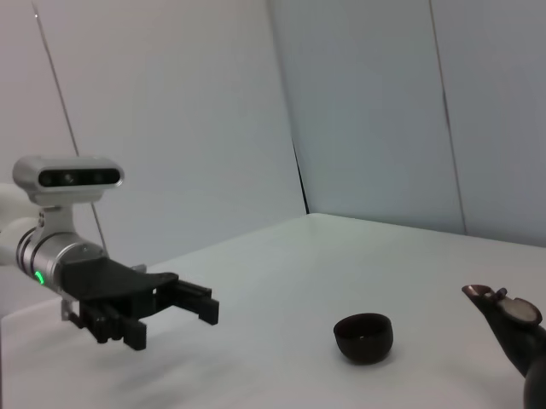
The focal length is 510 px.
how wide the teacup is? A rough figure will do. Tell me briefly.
I'd put it at 49mm.

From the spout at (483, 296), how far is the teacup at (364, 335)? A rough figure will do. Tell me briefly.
Around 190mm, point to point.

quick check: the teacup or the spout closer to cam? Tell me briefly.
The spout is in front.

